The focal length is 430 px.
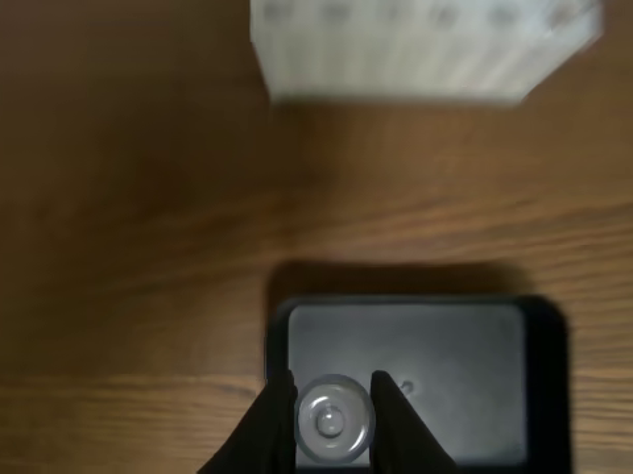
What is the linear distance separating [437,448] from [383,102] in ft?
0.93

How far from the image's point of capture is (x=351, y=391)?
0.277 feet

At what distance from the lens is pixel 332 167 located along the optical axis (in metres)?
0.31

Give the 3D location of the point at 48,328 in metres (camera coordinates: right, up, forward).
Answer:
(-0.185, -0.063, 0.300)

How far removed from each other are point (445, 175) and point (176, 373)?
0.23 meters

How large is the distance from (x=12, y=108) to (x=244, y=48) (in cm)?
17.4

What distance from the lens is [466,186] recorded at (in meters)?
0.31

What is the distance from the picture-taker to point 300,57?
264mm

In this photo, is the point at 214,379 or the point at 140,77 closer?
the point at 214,379

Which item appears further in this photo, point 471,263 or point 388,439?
point 471,263

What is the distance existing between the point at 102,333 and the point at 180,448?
95mm

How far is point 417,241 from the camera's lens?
302mm

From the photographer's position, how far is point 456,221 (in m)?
0.30

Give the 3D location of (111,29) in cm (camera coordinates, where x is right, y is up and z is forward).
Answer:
(-15.2, 15.4, 32.1)

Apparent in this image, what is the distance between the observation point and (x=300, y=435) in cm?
8.3

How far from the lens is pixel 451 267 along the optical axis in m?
0.30

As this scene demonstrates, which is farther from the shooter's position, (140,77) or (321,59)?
(140,77)
